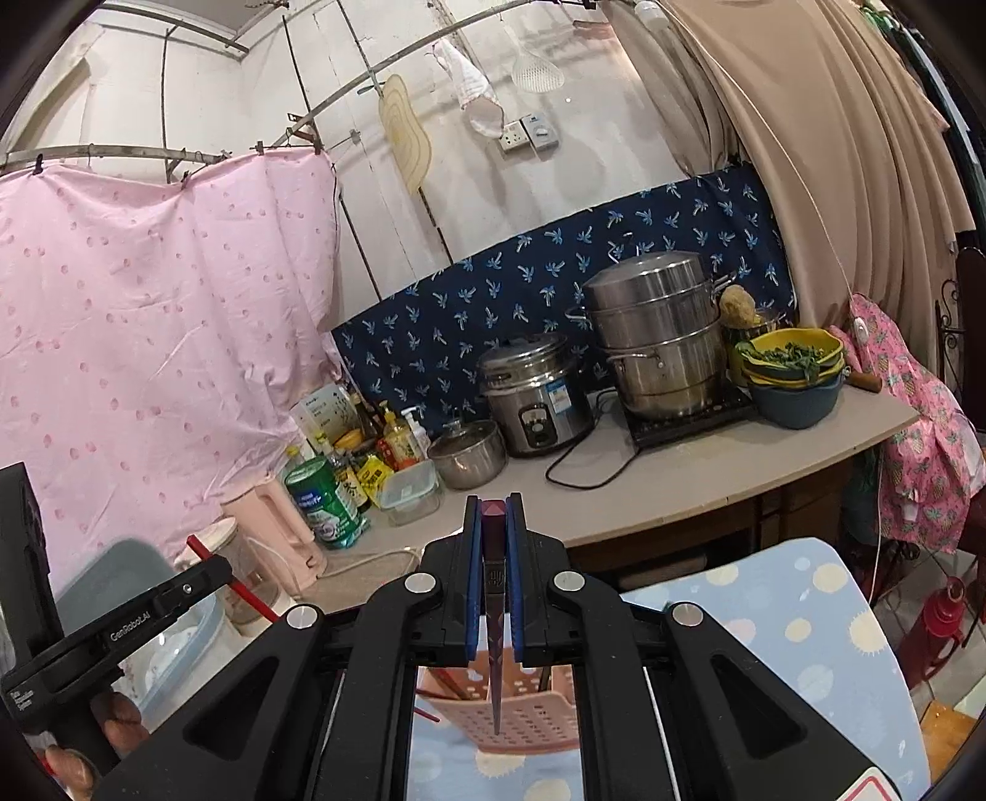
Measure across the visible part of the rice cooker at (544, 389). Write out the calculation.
True span ~ 22.3 cm
Endpoints: (490, 411), (578, 376)
Span in the image = sqrt((578 - 490)**2 + (411 - 376)**2) = 95 px
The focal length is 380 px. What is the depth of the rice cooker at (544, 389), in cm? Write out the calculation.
Distance from the camera = focal length * true span / span in the image = 380 * 22.3 / 95 = 89.2 cm
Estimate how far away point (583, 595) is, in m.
0.073
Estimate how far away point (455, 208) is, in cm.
108.0
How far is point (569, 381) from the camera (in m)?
0.871
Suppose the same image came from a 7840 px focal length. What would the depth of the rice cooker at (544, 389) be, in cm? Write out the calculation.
Distance from the camera = focal length * true span / span in the image = 7840 * 22.3 / 95 = 1840.3 cm
